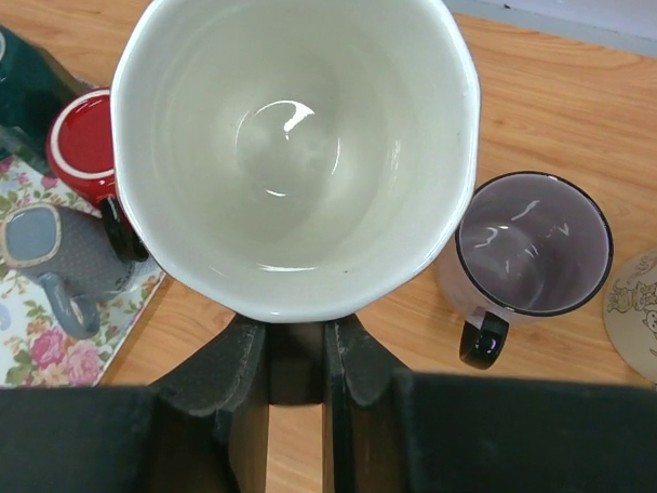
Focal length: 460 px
The point at (161,52) from the point at (624,367), distance?
(a) 368 mm (b) 220 mm
a
What's the range from the camera to the point at (346,51)?
(a) 119 mm (b) 218 mm
a
For the point at (45,261) and the point at (161,52), how much farther from the camera is the first?
(a) 51 mm (b) 96 mm (c) 27 mm (d) 181 mm
d
The point at (32,207) and the point at (251,479): distance?
(a) 180 mm (b) 112 mm (c) 468 mm (d) 290 mm
d
Say which is nearer to the lens: the point at (147,261) or the point at (251,479).
(a) the point at (251,479) (b) the point at (147,261)
a
600 mm: is the point at (624,367) farther than that from the camera?
(a) Yes (b) No
b
how far apart the point at (147,261) and the point at (45,261)
(a) 95 mm (b) 28 mm (c) 51 mm (d) 174 mm
a
